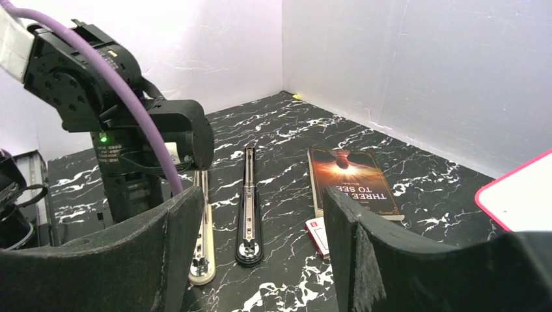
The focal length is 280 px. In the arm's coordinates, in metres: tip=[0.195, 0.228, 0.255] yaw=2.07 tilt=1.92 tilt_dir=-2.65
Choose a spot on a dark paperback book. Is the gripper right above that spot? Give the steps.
Dark paperback book: pixel (344, 169)
Going straight down, the gripper lands: below the image
Gap right in the image ≈ 0.142 m
Gap up in the image ≈ 0.363 m
Image right, in the arm's axes = (cos(yaw), sin(yaw)) = (cos(2.07), sin(2.07)) = (-0.479, 0.878)
Image up, in the arm's axes = (-sin(yaw), cos(yaw)) = (-0.878, -0.479)
Move = gap right × image right + gap up × image up = 0.142 × (-0.479, 0.878) + 0.363 × (-0.878, -0.479) = (-0.387, -0.049) m
Target = tip + move = (0.195, 0.228) + (-0.387, -0.049) = (-0.192, 0.179) m
Distance to move = √((-0.387)² + (-0.049)²) = 0.390 m
Lined up (within 0.02 m)? 0.390 ≥ 0.02, so no
